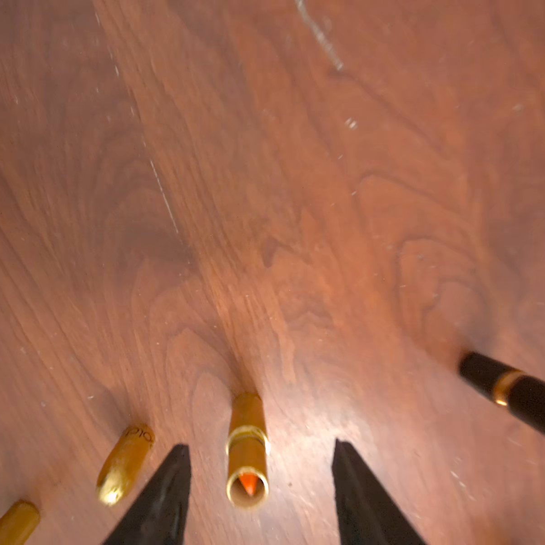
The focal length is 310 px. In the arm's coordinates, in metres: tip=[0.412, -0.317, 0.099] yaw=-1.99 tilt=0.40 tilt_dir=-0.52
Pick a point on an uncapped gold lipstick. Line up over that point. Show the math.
Uncapped gold lipstick: at (247, 453)
Going straight down, the gripper lands at: (259, 363)
Error right in the picture ≈ -0.006 m
Error up in the picture ≈ -0.020 m
Picture right, in the arm's axes = (cos(yaw), sin(yaw)) = (cos(-1.99), sin(-1.99)) = (-0.407, -0.913)
Picture up, in the arm's axes = (-sin(yaw), cos(yaw)) = (0.913, -0.407)
Move = error right * picture right + error up * picture up = -0.006 * (-0.407, -0.913) + (-0.020) * (0.913, -0.407) = (-0.016, 0.014) m
New position = tip + move = (0.412, -0.317) + (-0.016, 0.014) = (0.396, -0.303) m
Length of the move = sqrt((-0.016)^2 + 0.014^2) = 0.021 m
Lined up before the move (within 0.02 m)? 0.021 >= 0.02, so no
